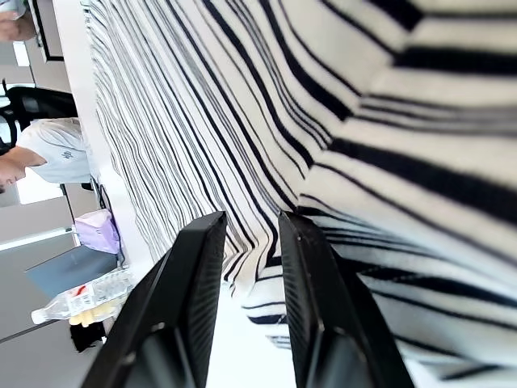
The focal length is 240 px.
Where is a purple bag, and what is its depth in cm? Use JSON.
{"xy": [95, 229], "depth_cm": 64.2}
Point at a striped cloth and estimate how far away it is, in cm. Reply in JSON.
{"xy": [359, 116], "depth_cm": 6.8}
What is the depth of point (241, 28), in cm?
9.2
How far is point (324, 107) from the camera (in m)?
0.075
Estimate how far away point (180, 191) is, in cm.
17.7
